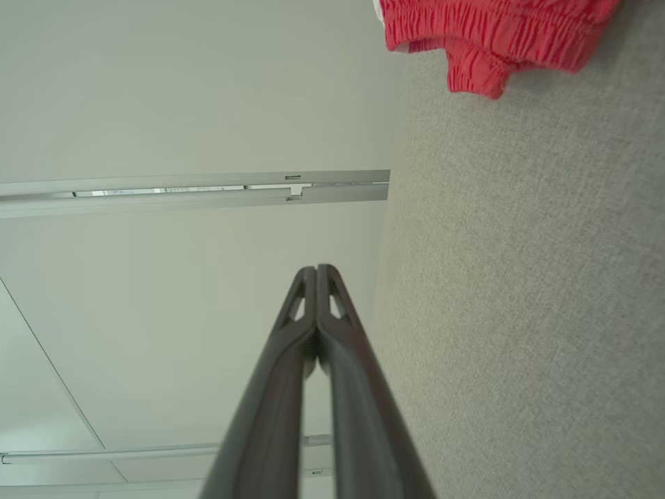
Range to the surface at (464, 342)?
Roughly 9.9 inches.

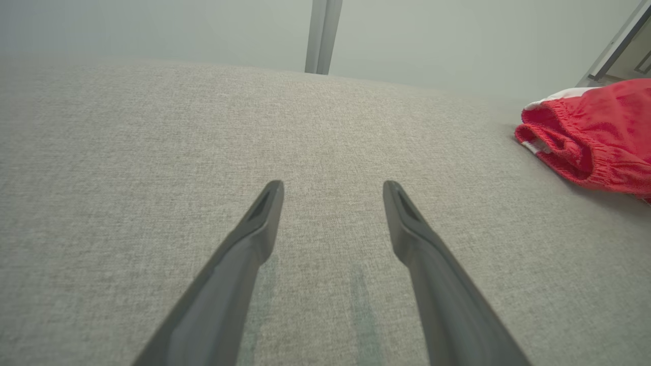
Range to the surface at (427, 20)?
Roughly 25.3 inches.

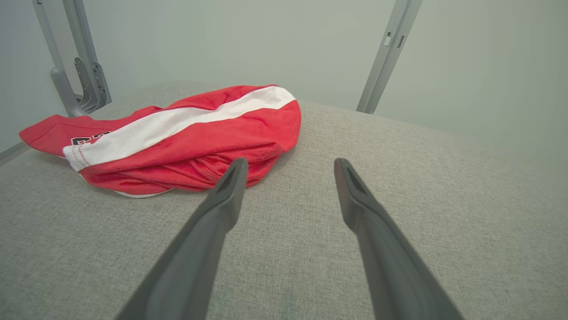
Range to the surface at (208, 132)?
Roughly 8.7 inches.

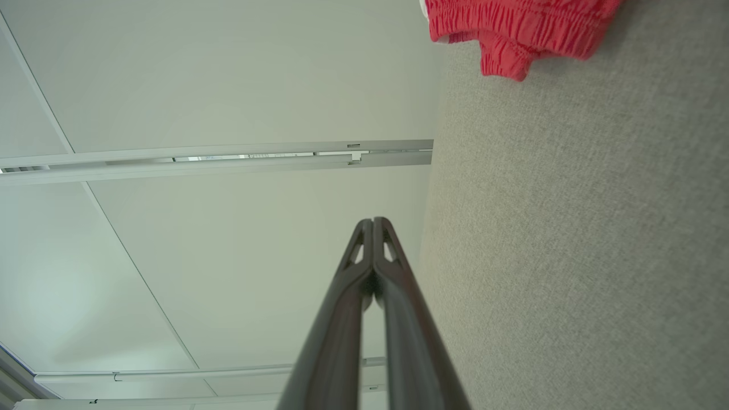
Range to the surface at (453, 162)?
Roughly 13.3 inches.

